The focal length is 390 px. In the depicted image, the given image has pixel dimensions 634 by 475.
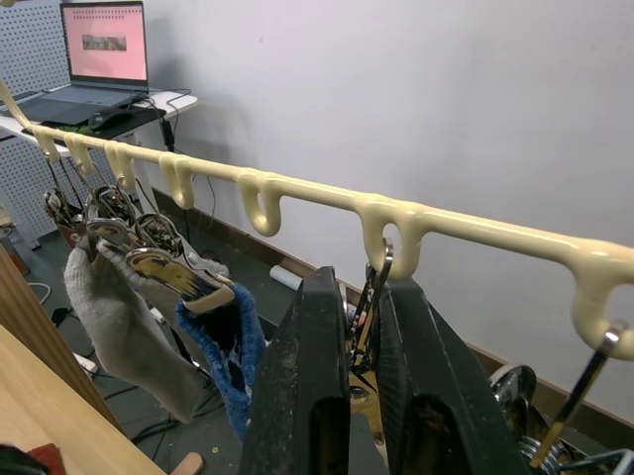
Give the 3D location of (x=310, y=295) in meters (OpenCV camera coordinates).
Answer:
(-0.001, 0.013, 0.080)

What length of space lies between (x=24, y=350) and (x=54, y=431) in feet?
0.357

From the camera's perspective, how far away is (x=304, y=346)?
0.067m

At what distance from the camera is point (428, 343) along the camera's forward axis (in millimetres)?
68

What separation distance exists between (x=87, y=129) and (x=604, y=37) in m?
1.024

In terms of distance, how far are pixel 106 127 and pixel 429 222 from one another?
1004 mm

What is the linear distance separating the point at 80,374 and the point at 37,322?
9.9 cm

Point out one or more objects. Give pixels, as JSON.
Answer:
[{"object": "grey sock", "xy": [123, 316]}, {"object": "metal clip", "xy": [369, 297]}]

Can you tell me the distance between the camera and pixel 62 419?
12.45 inches

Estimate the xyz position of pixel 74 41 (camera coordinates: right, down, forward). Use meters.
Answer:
(-0.729, -0.581, 1.157)

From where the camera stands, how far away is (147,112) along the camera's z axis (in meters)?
0.972

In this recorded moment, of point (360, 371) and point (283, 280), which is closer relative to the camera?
point (360, 371)

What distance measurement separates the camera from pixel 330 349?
0.067 m

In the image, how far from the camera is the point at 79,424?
31.2 centimetres

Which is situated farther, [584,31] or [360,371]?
[584,31]

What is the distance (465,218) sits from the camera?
0.080 metres

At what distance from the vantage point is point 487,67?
0.664 metres

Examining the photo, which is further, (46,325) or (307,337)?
(46,325)
